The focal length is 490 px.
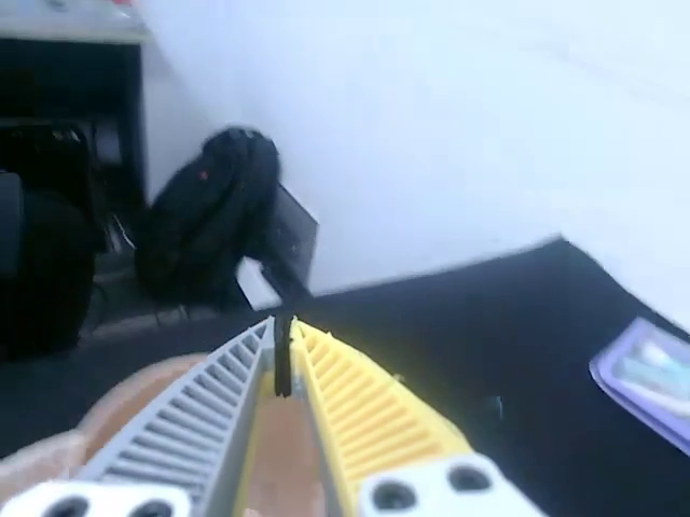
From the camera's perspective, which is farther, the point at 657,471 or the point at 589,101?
the point at 589,101

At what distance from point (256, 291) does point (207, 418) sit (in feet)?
3.56

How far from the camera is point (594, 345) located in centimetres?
47.1

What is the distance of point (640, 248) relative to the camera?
499 mm

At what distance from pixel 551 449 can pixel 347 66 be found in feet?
2.09

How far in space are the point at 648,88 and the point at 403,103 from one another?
1.085 feet

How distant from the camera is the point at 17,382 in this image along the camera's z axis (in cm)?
37.8

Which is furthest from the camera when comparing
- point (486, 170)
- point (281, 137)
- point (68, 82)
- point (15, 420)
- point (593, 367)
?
point (68, 82)

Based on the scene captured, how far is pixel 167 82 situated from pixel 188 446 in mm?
1386

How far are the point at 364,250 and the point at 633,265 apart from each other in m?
0.45

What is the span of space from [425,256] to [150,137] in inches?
38.60

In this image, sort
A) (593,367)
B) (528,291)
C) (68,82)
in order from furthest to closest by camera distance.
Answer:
(68,82) → (528,291) → (593,367)

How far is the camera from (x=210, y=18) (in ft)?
3.62

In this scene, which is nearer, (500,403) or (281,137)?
(500,403)

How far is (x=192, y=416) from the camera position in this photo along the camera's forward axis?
3.58 inches

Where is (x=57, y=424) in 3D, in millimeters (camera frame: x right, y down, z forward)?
(-198, 125, 355)

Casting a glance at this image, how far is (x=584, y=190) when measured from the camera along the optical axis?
21.11 inches

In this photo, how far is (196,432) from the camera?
8.7 cm

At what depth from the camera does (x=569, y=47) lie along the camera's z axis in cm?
50.6

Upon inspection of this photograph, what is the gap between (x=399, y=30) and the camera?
0.69 meters

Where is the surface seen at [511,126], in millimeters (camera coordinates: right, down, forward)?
(214, -150, 589)

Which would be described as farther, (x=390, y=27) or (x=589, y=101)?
(x=390, y=27)

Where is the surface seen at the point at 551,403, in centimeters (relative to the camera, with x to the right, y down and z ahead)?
(18.1, 12.5, 40.7)
